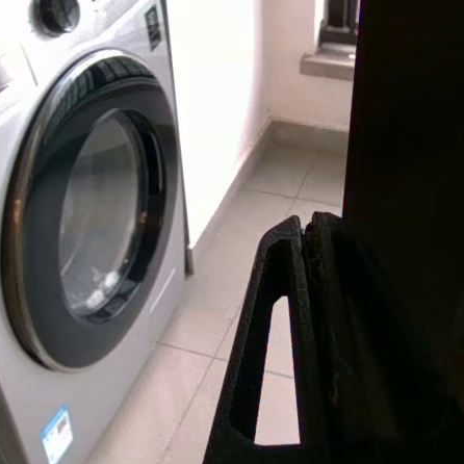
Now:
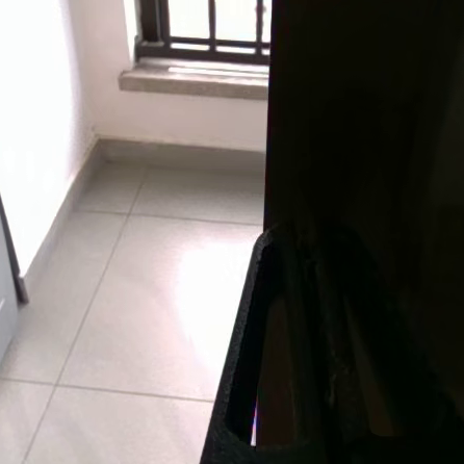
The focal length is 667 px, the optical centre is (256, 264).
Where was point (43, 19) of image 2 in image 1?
out of view
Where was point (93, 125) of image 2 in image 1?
[268, 107]
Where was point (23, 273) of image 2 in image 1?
[192, 245]
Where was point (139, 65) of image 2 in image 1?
[322, 50]
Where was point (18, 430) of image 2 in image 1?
[175, 395]
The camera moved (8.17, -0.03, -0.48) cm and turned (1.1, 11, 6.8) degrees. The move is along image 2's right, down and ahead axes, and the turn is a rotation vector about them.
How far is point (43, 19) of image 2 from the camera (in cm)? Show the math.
In image 1: out of view, so can't triangulate
Depth ≈ 150.1 cm
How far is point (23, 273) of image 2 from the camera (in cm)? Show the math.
In image 1: (192, 245)
Lens distortion: small
Corrected for the turn = (192, 245) rotated by (-1.1, -11, -6.8) degrees = (58, 273)
Parallax in x = 58 − 23 = 35 px
Pixels from centre = 58 − 256 = -198 px
Depth = (focal length × move right − pixels from centre × move ahead) ÷ parallax = (667 × 8.17 − (-198) × (-0.48)) ÷ 35 = (5449.39 − 95.04) ÷ 35 = 5354.35 ÷ 35 = 153.0 cm
